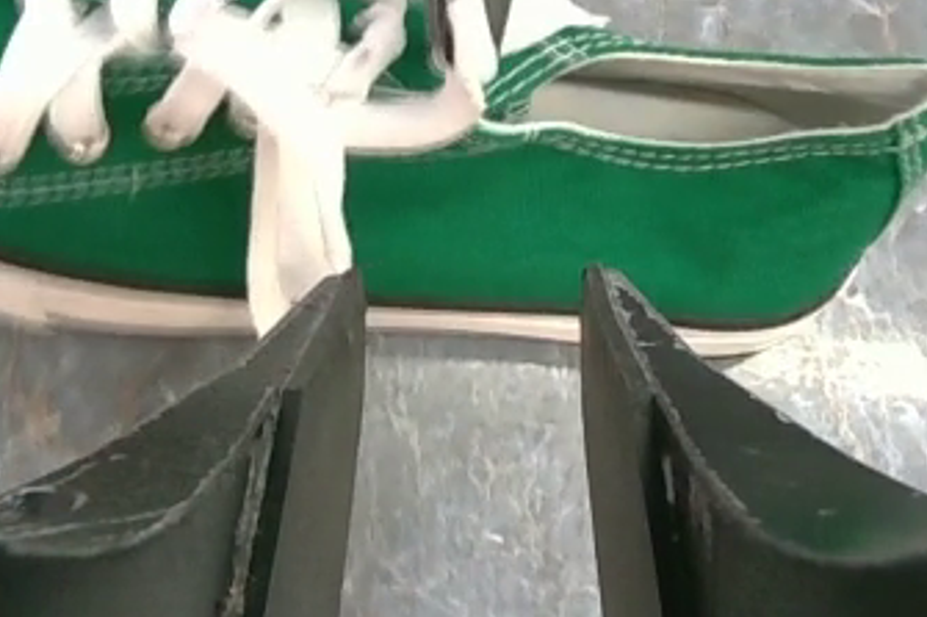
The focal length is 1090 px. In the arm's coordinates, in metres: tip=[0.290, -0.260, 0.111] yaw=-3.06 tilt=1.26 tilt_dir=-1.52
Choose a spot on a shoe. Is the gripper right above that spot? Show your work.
Shoe: pixel (65, 109)
Spot straight below the gripper: (432, 412)
Gap right in the image ≈ -0.073 m
Gap up in the image ≈ 0.048 m
Image right, in the arm's axes = (cos(yaw), sin(yaw)) = (cos(-3.06), sin(-3.06)) = (-0.997, -0.082)
Image up, in the arm's axes = (-sin(yaw), cos(yaw)) = (0.082, -0.997)
Move = gap right · image right + gap up · image up = -0.073 · (-0.997, -0.082) + 0.048 · (0.082, -0.997) = (0.077, -0.042) m
Target = tip + move = (0.290, -0.260) + (0.077, -0.042) = (0.367, -0.302) m
Length of the move = √(0.077² + (-0.042)²) = 0.088 m
Lined up (within 0.02 m)? 0.088 ≥ 0.02, so no
